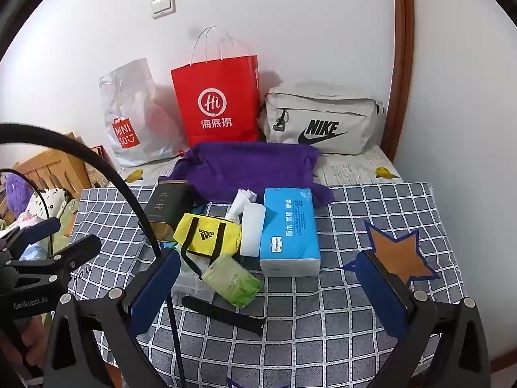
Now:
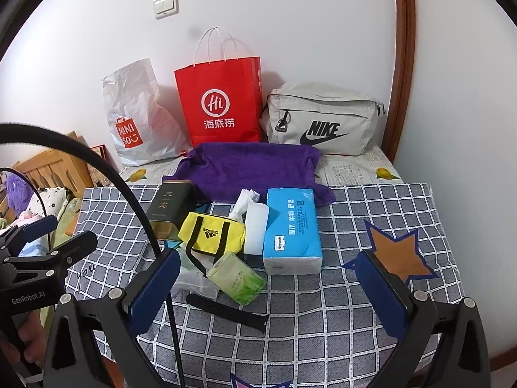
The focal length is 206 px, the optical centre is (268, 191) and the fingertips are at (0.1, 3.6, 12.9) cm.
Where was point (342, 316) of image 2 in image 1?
[341, 320]
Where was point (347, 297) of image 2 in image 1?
[346, 300]
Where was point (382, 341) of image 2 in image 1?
[383, 344]
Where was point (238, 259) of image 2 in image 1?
[234, 261]
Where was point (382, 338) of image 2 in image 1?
[382, 341]
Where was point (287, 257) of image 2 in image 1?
[284, 259]
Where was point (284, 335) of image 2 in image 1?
[281, 338]
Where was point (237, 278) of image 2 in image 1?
[233, 280]
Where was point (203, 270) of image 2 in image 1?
[199, 272]
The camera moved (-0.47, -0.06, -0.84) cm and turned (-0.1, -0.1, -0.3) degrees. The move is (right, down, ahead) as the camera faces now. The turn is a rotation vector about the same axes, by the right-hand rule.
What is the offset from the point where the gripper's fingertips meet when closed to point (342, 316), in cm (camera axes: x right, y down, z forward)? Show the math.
Match in image 1: (341, 320)
Lens distortion: too large to triangulate
Depth ~ 24.1 cm
Right of the camera ~ 10.6 cm
Down from the camera ~ 18.0 cm
From the fingertips = (right, down, depth) - fingertips = (10.6, 18.0, 24.1) - (0.1, 3.6, 12.9) = (10.5, 14.4, 11.2) cm
Between the fingers? no
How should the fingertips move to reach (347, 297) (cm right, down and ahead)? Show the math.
Match in image 1: (346, 300)
Lens distortion: too large to triangulate
Depth ~ 26.3 cm
Right of the camera ~ 11.8 cm
Down from the camera ~ 16.0 cm
From the fingertips = (right, down, depth) - fingertips = (11.8, 16.0, 26.3) - (0.1, 3.6, 12.9) = (11.7, 12.4, 13.4) cm
Between the fingers? no
